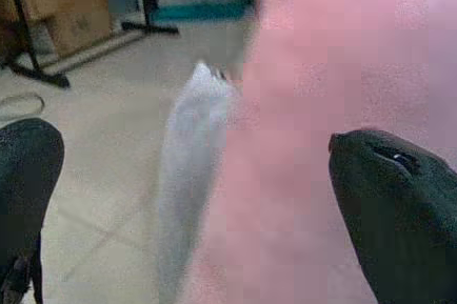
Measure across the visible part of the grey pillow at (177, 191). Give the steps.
Actual size ~ 32.6 cm
Opposite edges: (156, 265), (214, 67)
Size in pixels = sqrt((214 - 156)**2 + (265 - 67)**2) = 206 px
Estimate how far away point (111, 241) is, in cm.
90.0
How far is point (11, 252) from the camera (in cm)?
7.3
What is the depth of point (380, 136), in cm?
8.9
